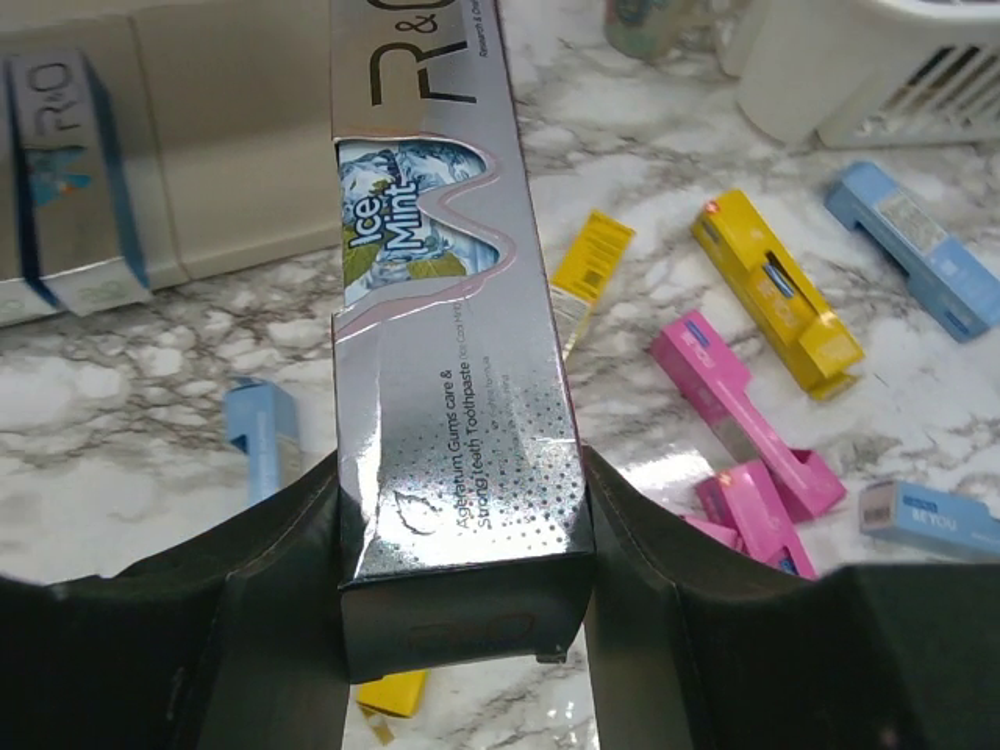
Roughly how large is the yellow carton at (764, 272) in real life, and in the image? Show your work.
Actual size: about 17.0 cm
Edge pixels: (714, 201), (844, 386)
Apparent size = sqrt((844 - 714)^2 + (386 - 201)^2) = 226 px
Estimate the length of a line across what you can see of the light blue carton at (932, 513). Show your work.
Actual size: about 4.1 cm
Edge pixels: (924, 549), (938, 491)
Apparent size = sqrt((938 - 924)^2 + (549 - 491)^2) = 60 px
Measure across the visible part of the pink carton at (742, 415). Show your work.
Actual size: about 15.7 cm
Edge pixels: (667, 326), (823, 511)
Apparent size = sqrt((823 - 667)^2 + (511 - 326)^2) = 242 px
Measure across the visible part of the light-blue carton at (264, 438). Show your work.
Actual size: about 4.1 cm
Edge pixels: (232, 442), (299, 435)
Apparent size = sqrt((299 - 232)^2 + (442 - 435)^2) = 67 px
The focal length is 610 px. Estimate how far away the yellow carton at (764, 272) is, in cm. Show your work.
Distance from the camera = focal length * actual size / apparent size = 610 * 17.0 / 226 = 45.9 cm
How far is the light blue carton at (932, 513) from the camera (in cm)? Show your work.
Distance from the camera = focal length * actual size / apparent size = 610 * 4.1 / 60 = 41.7 cm
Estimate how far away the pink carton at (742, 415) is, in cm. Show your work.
Distance from the camera = focal length * actual size / apparent size = 610 * 15.7 / 242 = 39.6 cm
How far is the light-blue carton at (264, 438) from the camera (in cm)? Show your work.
Distance from the camera = focal length * actual size / apparent size = 610 * 4.1 / 67 = 37.3 cm
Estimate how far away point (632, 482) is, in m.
0.425
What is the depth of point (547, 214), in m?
0.494
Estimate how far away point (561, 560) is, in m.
0.110
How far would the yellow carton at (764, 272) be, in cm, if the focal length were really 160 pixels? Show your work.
Distance from the camera = focal length * actual size / apparent size = 160 * 17.0 / 226 = 12.0 cm
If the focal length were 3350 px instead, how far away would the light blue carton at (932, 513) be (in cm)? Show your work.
Distance from the camera = focal length * actual size / apparent size = 3350 * 4.1 / 60 = 228.9 cm
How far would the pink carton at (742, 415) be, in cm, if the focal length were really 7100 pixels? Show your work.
Distance from the camera = focal length * actual size / apparent size = 7100 * 15.7 / 242 = 460.6 cm
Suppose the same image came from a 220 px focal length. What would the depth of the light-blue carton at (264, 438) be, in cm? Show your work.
Distance from the camera = focal length * actual size / apparent size = 220 * 4.1 / 67 = 13.5 cm
